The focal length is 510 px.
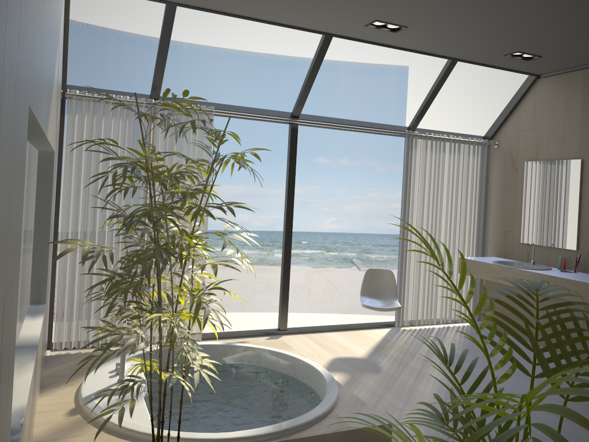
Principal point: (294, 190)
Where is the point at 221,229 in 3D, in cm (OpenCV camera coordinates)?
(-218, 116, 1514)

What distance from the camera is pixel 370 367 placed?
4.13 m

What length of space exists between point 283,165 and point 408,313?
34.3 ft

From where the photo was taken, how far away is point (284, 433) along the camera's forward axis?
8.61 feet

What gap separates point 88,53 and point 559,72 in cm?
1193

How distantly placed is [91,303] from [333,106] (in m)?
12.5

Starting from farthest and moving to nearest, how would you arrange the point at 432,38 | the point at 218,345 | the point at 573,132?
the point at 573,132 → the point at 432,38 → the point at 218,345

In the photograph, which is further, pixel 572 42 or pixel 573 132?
pixel 573 132

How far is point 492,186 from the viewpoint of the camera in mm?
5888

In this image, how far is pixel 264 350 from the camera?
395cm

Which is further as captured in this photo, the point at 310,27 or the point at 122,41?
the point at 122,41

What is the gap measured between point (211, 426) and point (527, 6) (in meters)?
3.40

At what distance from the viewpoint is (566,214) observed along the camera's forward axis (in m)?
4.96

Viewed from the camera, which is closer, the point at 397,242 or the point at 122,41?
the point at 122,41

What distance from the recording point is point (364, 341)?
15.9 feet

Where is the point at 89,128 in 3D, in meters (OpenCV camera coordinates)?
(-1.65, -0.50, 4.11)

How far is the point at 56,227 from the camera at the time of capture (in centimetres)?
411

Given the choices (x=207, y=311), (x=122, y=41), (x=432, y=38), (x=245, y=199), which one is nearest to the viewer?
(x=207, y=311)

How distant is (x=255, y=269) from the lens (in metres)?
15.4

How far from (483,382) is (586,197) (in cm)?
211

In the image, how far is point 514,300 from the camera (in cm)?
144

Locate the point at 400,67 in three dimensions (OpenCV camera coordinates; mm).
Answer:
(3332, -3871, 15985)

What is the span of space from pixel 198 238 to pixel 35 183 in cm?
91
